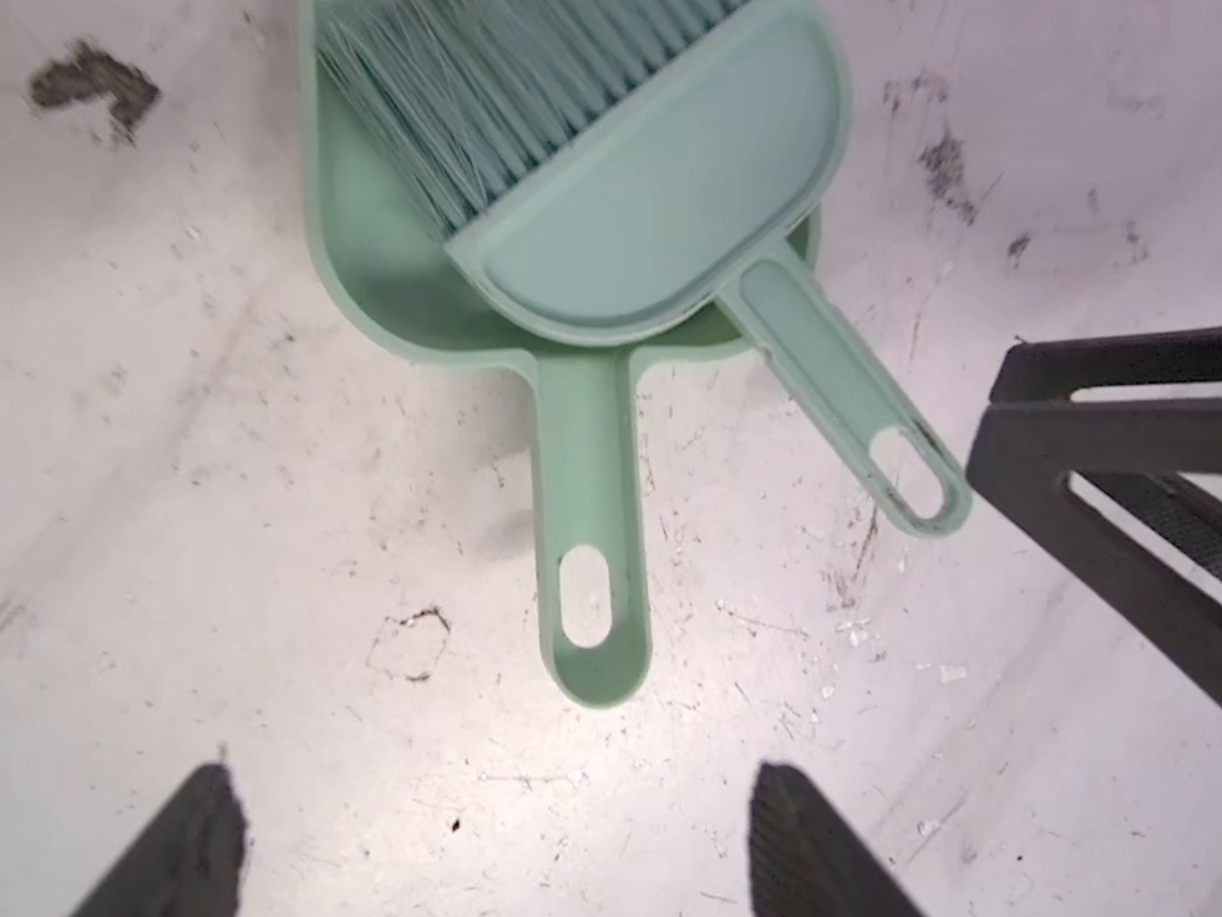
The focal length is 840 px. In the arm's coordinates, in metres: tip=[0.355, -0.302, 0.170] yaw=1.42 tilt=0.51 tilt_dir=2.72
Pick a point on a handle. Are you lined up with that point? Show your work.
Handle: at (582, 456)
Going straight down, the gripper lands at: (421, 540)
Error right in the image ≈ 0.043 m
Error up in the image ≈ 0.025 m
Image right, in the arm's axes = (cos(yaw), sin(yaw)) = (cos(1.42), sin(1.42)) = (0.150, 0.989)
Image up, in the arm's axes = (-sin(yaw), cos(yaw)) = (-0.989, 0.150)
Move = error right × image right + error up × image up = 0.043 × (0.150, 0.989) + 0.025 × (-0.989, 0.150) = (-0.018, 0.046) m
Goal = tip + move = (0.355, -0.302) + (-0.018, 0.046) = (0.337, -0.256) m
Distance to move = √((-0.018)² + 0.046²) = 0.049 m
Lined up (within 0.02 m)? 0.049 ≥ 0.02, so no
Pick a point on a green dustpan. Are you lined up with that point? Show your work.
Green dustpan: at (391, 274)
Going straight down, the gripper lands at: (421, 540)
Error right in the image ≈ -0.009 m
Error up in the image ≈ 0.071 m
Image right, in the arm's axes = (cos(yaw), sin(yaw)) = (cos(1.42), sin(1.42)) = (0.150, 0.989)
Image up, in the arm's axes = (-sin(yaw), cos(yaw)) = (-0.989, 0.150)
Move = error right × image right + error up × image up = -0.009 × (0.150, 0.989) + 0.071 × (-0.989, 0.150) = (-0.072, 0.002) m
Goal = tip + move = (0.355, -0.302) + (-0.072, 0.002) = (0.283, -0.300) m
Distance to move = √((-0.072)² + 0.002²) = 0.072 m
Lined up (within 0.02 m)? 0.072 ≥ 0.02, so no
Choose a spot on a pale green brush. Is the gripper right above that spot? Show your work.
Pale green brush: at (589, 72)
Going straight down, the gripper lands at: (421, 540)
Error right in the image ≈ 0.044 m
Error up in the image ≈ 0.122 m
Image right, in the arm's axes = (cos(yaw), sin(yaw)) = (cos(1.42), sin(1.42)) = (0.150, 0.989)
Image up, in the arm's axes = (-sin(yaw), cos(yaw)) = (-0.989, 0.150)
Move = error right × image right + error up × image up = 0.044 × (0.150, 0.989) + 0.122 × (-0.989, 0.150) = (-0.114, 0.062) m
Goal = tip + move = (0.355, -0.302) + (-0.114, 0.062) = (0.241, -0.240) m
Distance to move = √((-0.114)² + 0.062²) = 0.130 m
Lined up (within 0.02 m)? 0.130 ≥ 0.02, so no
